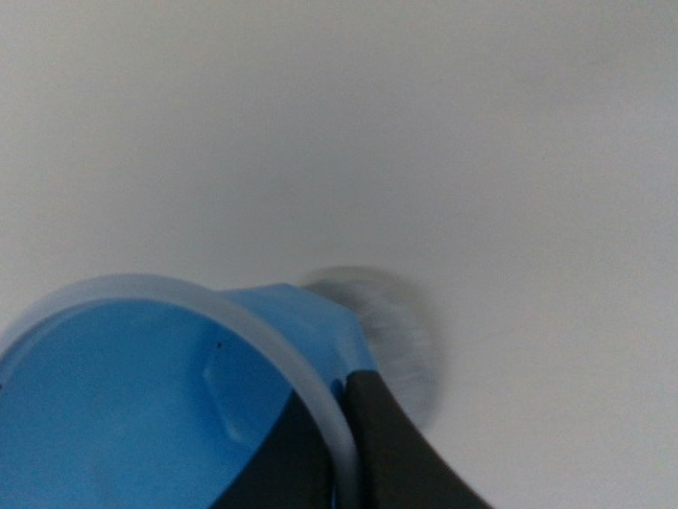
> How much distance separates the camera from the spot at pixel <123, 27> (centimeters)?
34.2 cm.
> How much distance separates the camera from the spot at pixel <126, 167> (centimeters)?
33.3 cm.
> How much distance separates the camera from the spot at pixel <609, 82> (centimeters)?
30.3 cm.
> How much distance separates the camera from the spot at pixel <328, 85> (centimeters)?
32.1 cm.
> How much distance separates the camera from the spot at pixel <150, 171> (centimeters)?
33.1 cm.
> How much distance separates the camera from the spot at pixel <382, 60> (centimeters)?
32.2 cm.
